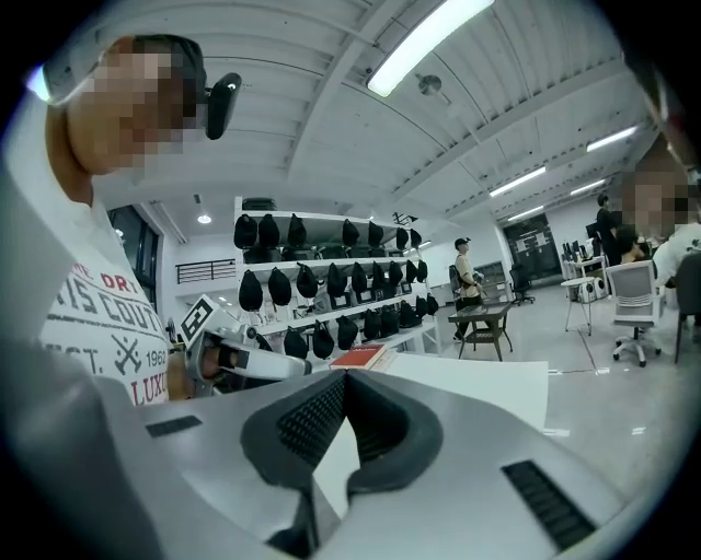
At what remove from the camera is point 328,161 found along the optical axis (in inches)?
72.52

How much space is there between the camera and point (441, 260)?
475.0cm

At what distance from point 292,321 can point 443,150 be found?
2.884m

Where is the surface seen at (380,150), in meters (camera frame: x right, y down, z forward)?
(0.402, -1.780, 1.803)

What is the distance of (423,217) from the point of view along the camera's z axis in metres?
3.319

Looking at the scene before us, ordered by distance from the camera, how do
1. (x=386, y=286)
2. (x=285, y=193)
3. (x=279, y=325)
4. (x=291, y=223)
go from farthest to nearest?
(x=285, y=193) → (x=386, y=286) → (x=291, y=223) → (x=279, y=325)

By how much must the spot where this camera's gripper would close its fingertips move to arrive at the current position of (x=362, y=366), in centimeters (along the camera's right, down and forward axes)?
(5.2, 25.0, 47.1)

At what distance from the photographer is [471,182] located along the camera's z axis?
8.459 ft

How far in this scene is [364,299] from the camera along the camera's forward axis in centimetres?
160.0

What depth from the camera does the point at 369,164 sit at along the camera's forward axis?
2.037 meters

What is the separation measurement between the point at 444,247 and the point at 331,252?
4514 millimetres

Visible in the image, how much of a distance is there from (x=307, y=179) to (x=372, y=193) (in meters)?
1.147

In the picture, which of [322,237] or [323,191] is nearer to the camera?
[322,237]

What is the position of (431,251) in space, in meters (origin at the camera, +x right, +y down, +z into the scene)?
(2.624, -1.117, 4.992)

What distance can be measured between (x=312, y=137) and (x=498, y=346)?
3.010m

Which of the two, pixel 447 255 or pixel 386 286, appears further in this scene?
pixel 447 255

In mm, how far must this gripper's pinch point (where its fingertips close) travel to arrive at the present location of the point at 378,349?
691

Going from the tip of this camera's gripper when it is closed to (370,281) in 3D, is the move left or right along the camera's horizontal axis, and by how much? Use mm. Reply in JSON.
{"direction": "right", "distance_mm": 216}

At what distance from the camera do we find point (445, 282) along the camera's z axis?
185.16 inches

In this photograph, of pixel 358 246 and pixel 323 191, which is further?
pixel 323 191

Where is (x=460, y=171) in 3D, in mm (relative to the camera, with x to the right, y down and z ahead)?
(1954, -2025, 2260)

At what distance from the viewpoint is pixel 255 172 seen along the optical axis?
1.682m

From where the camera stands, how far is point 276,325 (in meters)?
1.007

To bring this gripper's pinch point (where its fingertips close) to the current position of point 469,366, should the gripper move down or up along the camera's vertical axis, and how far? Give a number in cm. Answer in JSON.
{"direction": "down", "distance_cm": 23.0}

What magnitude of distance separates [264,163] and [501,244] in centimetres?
544.8

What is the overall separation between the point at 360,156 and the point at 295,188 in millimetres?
1050

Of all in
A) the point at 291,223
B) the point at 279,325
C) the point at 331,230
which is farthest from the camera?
the point at 331,230
